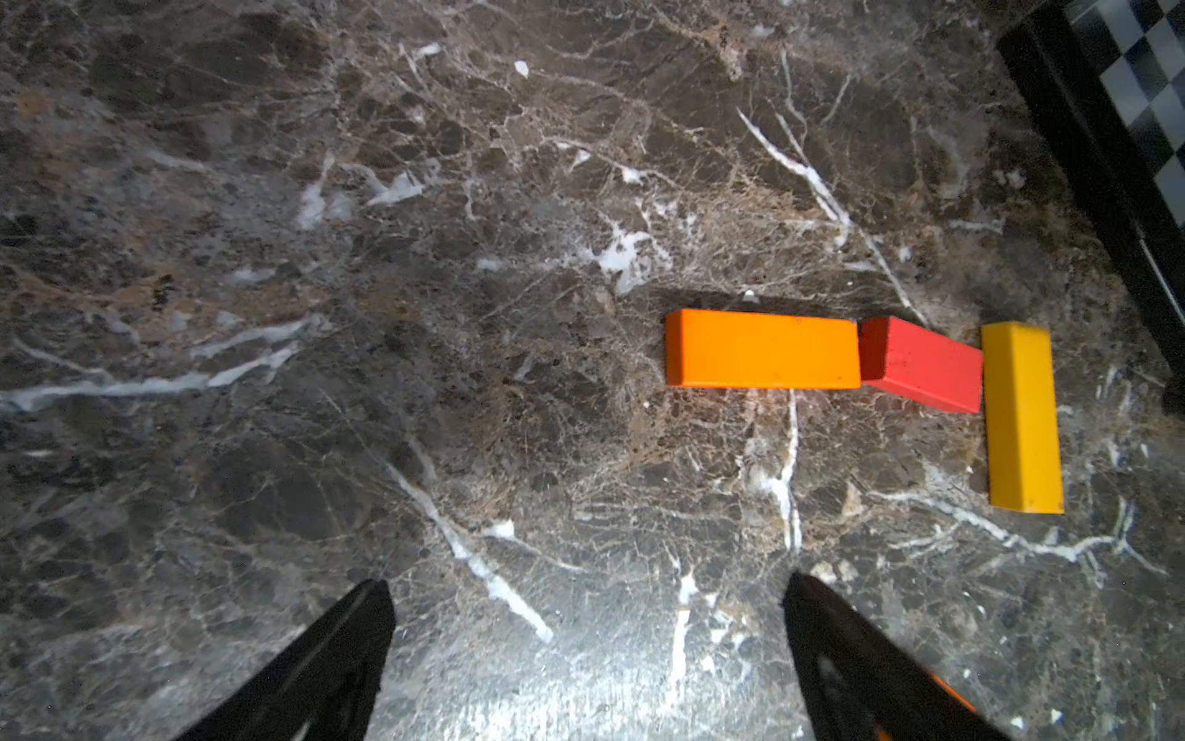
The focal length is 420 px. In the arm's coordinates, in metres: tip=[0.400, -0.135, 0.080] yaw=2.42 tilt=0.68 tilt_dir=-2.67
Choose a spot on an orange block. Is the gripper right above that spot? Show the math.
Orange block: pixel (764, 349)
Going straight down, the gripper lands at: (535, 531)
Error right in the image ≈ 0.093 m
Error up in the image ≈ 0.066 m
Image right, in the arm's axes = (cos(yaw), sin(yaw)) = (cos(2.42), sin(2.42)) = (-0.751, 0.661)
Image up, in the arm's axes = (-sin(yaw), cos(yaw)) = (-0.661, -0.751)
Move = error right * image right + error up * image up = 0.093 * (-0.751, 0.661) + 0.066 * (-0.661, -0.751) = (-0.113, 0.012) m
Goal = tip + move = (0.400, -0.135) + (-0.113, 0.012) = (0.287, -0.123) m
Distance to move = sqrt((-0.113)^2 + 0.012^2) = 0.114 m
Lined up (within 0.02 m)? 0.114 >= 0.02, so no
